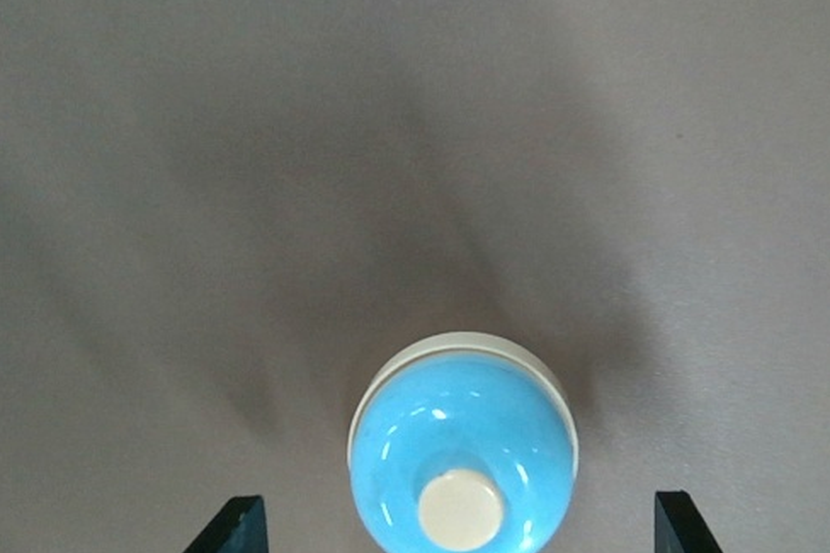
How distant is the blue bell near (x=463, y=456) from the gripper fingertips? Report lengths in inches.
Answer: Close to 0.7 in.
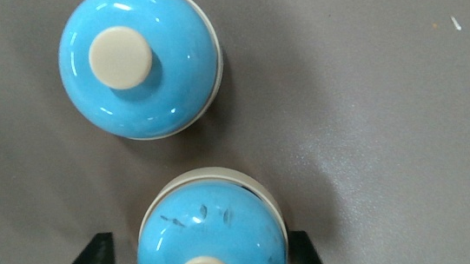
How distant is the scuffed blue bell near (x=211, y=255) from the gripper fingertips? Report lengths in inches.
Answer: Close to 2.2 in.
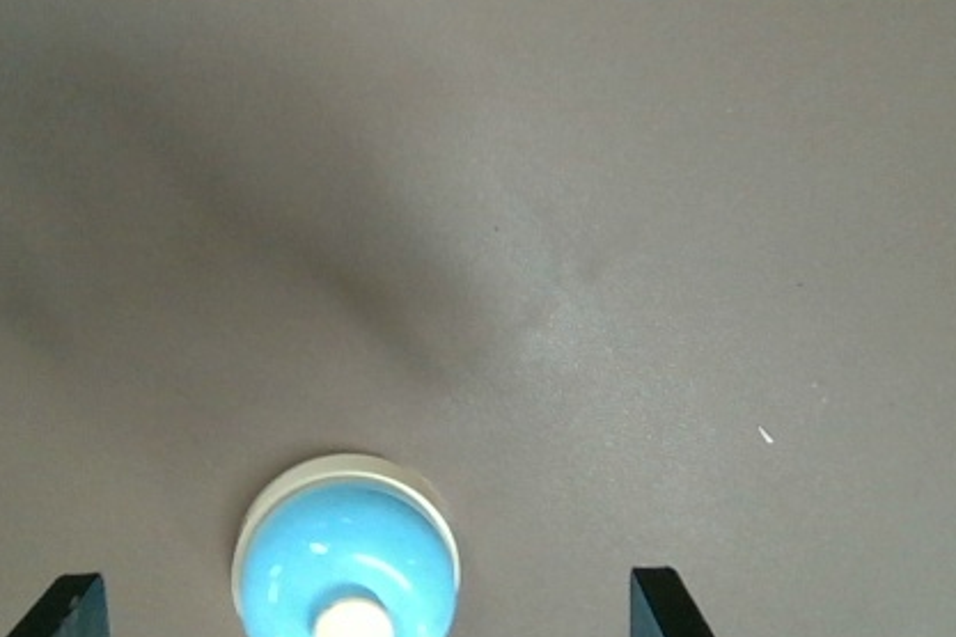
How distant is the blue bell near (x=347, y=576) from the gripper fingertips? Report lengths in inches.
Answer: Close to 2.4 in.
